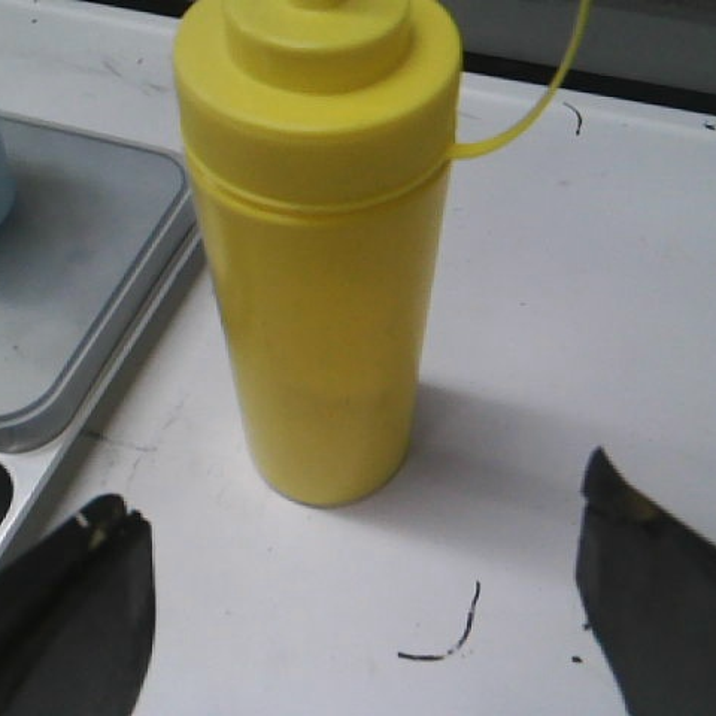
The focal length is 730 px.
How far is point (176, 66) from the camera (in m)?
0.153
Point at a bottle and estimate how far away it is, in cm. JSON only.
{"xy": [318, 103], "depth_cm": 14.3}
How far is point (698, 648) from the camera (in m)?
0.079
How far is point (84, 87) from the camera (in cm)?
41.6
